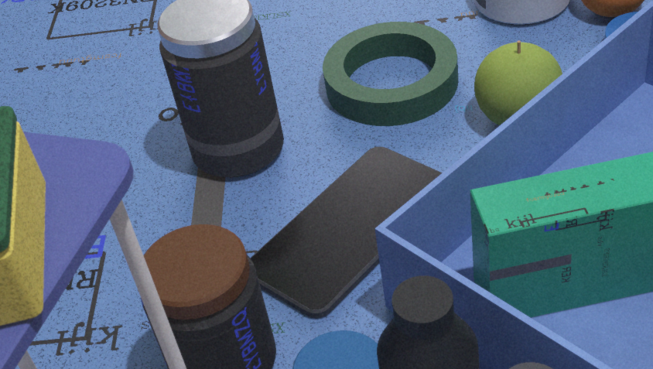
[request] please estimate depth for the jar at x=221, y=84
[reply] 69.4 cm
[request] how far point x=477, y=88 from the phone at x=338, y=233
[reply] 15.8 cm
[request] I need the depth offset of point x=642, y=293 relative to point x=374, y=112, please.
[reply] -15.0 cm
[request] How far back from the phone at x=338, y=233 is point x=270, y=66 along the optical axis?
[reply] 16.9 cm
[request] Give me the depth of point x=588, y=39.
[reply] 83.1 cm
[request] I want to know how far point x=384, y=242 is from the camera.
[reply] 59.9 cm
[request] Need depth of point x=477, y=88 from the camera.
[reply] 74.1 cm
